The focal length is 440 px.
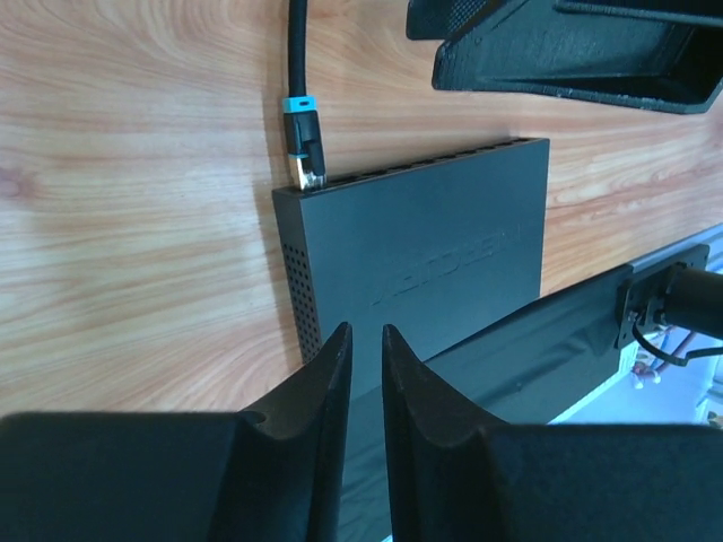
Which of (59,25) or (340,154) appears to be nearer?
(59,25)

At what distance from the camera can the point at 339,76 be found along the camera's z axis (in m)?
0.186

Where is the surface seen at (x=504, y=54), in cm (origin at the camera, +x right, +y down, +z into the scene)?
(3.8, -6.1, 12.1)

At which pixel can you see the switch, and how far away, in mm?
(429,260), 212 mm

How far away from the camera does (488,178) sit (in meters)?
0.222

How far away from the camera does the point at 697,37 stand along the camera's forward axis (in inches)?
4.85

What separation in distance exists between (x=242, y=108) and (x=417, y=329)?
0.417ft

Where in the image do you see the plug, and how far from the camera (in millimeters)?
(303, 140), 167 millimeters

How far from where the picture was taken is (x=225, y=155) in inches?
6.57

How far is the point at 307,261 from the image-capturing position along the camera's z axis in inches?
6.83

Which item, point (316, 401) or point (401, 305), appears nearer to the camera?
point (316, 401)

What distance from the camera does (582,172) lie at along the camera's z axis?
0.319 meters

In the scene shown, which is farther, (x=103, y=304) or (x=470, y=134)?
(x=470, y=134)

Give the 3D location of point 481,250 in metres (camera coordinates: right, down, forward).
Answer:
(0.059, -0.013, 0.233)

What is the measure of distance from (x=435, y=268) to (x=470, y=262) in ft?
0.083

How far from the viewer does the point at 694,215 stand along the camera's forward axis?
47.7 centimetres

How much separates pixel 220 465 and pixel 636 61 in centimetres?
15.4

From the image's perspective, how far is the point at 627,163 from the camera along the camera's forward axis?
13.99 inches

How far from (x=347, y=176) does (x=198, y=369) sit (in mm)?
106
